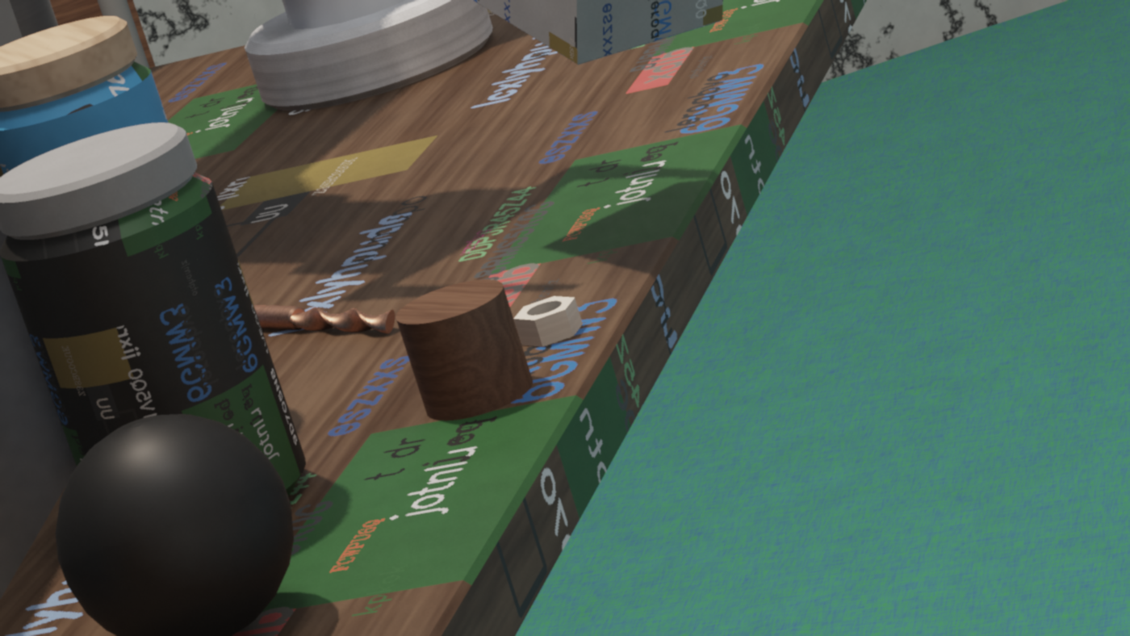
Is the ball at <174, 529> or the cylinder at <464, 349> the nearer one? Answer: The ball.
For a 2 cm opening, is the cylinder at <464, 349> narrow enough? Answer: No.
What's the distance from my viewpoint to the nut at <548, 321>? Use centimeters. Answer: 104.0 cm.
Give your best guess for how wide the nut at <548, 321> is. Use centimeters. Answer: 2.1 cm.
